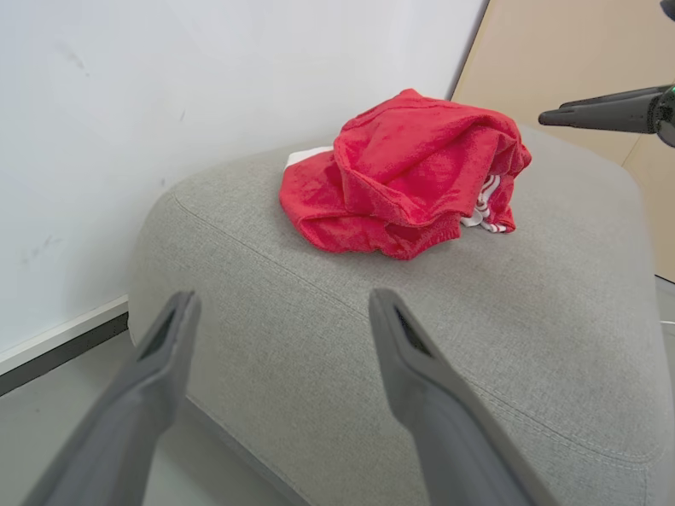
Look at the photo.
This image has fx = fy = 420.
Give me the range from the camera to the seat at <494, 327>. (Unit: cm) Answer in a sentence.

The depth is 36.4 centimeters.

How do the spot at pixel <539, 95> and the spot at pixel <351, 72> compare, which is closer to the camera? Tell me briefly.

The spot at pixel <351, 72>, by the look of it.

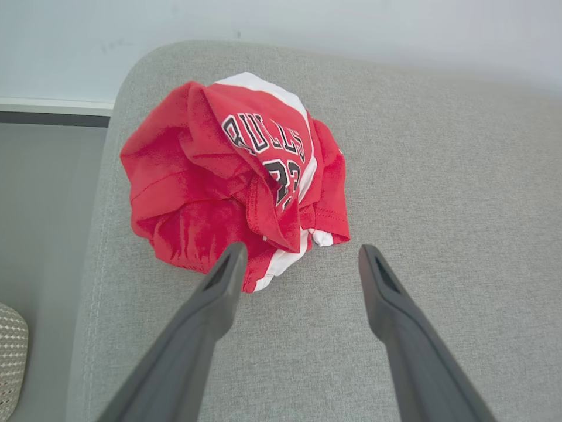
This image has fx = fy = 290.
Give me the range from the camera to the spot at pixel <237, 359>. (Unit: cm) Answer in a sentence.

The depth is 19.6 centimeters.

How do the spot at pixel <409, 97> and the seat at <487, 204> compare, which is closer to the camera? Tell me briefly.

The seat at <487, 204>, by the look of it.

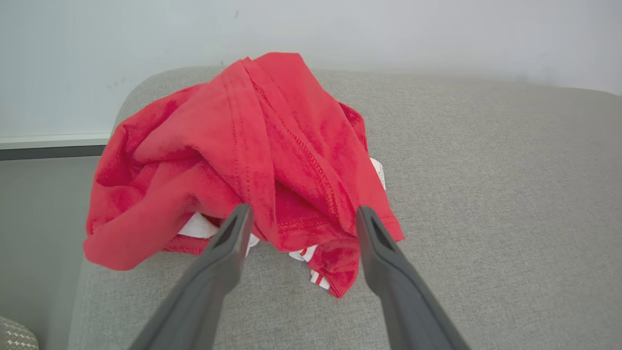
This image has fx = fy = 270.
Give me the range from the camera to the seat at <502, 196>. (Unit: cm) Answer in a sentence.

The depth is 25.5 centimeters.

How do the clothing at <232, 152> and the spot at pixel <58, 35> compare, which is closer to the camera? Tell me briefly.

The clothing at <232, 152>, by the look of it.

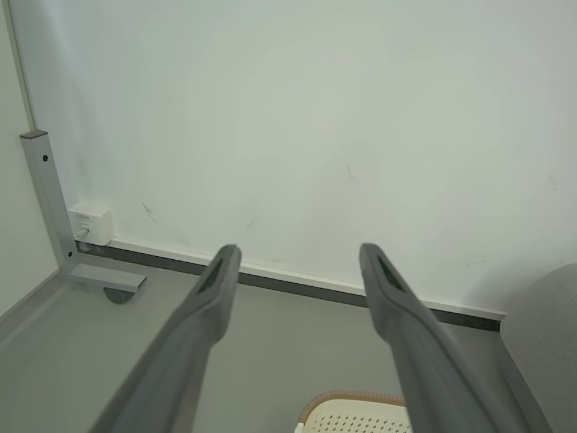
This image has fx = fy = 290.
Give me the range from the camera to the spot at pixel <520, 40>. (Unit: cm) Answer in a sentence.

The depth is 49.7 centimeters.

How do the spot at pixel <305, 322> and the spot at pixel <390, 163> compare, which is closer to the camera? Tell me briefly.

The spot at pixel <390, 163>, by the look of it.

